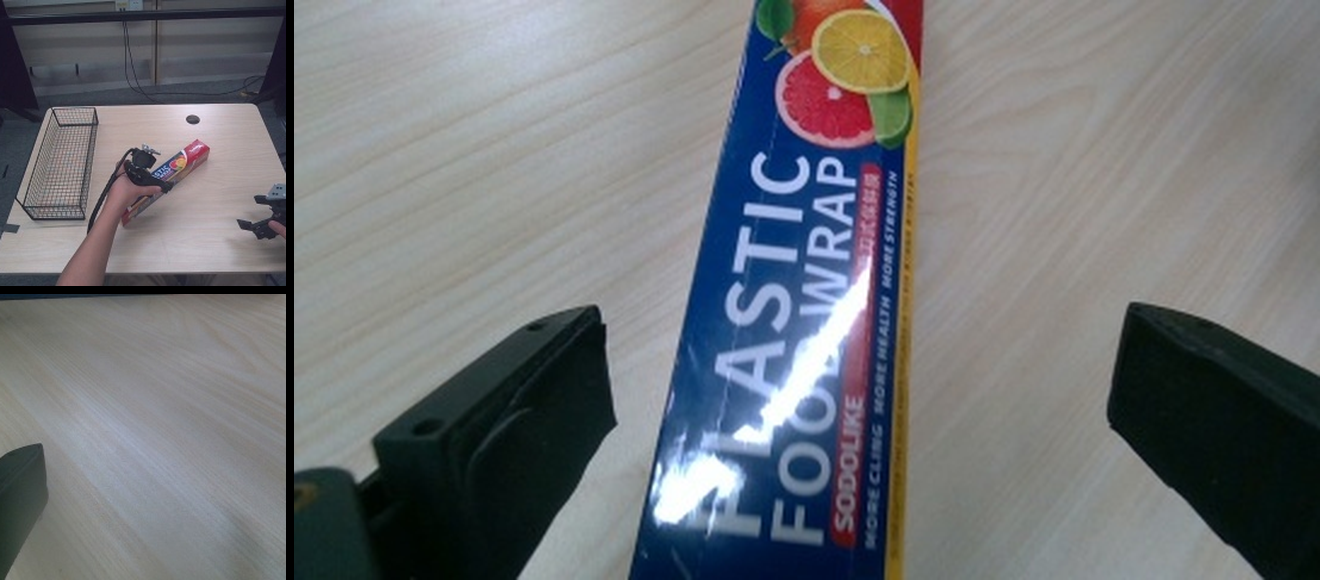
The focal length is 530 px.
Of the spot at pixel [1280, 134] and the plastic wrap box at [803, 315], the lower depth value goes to the plastic wrap box at [803, 315].
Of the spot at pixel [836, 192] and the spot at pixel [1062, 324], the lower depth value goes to the spot at pixel [836, 192].
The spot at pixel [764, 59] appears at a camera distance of 0.139 m.
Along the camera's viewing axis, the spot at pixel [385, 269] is 0.154 m out.
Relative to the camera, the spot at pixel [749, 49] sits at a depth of 0.140 m.
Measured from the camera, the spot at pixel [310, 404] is 0.138 m away.
